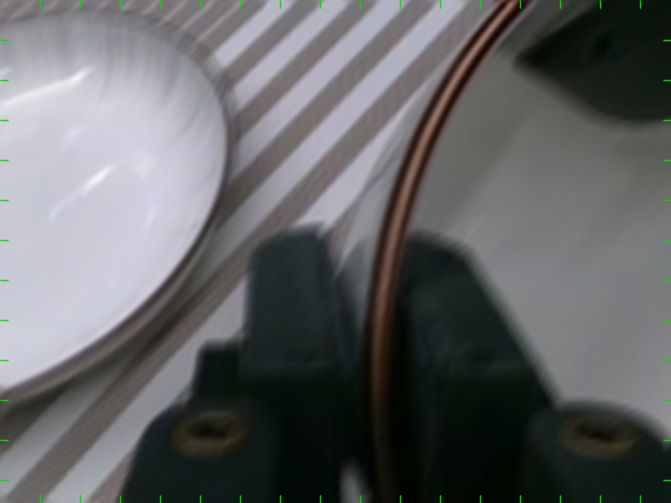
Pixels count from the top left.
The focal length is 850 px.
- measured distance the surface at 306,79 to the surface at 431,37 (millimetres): 53
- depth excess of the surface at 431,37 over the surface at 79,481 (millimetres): 95
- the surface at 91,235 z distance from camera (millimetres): 303
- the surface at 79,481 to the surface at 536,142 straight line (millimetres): 184
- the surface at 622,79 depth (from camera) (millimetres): 116
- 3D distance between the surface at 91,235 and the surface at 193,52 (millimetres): 77
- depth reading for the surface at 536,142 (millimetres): 130
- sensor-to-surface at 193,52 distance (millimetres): 312
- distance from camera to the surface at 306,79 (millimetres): 344
